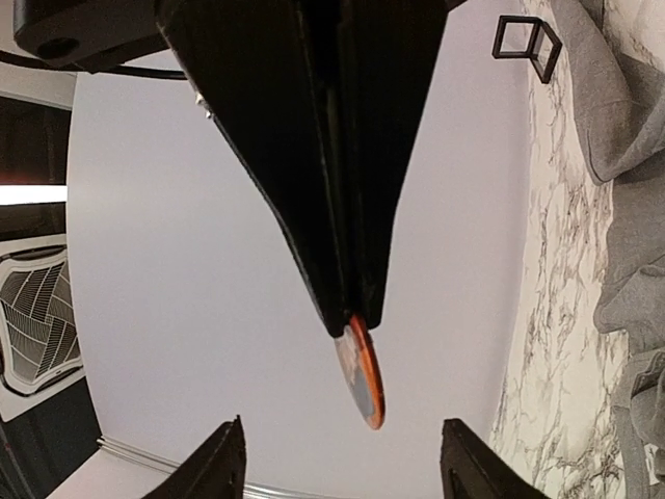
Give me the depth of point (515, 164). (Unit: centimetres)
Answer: 50.6 centimetres
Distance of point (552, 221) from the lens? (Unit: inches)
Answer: 15.8 inches
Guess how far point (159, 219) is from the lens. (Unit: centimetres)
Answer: 61.8 centimetres
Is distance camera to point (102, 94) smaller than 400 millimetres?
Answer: no
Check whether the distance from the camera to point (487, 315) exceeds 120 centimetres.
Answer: no
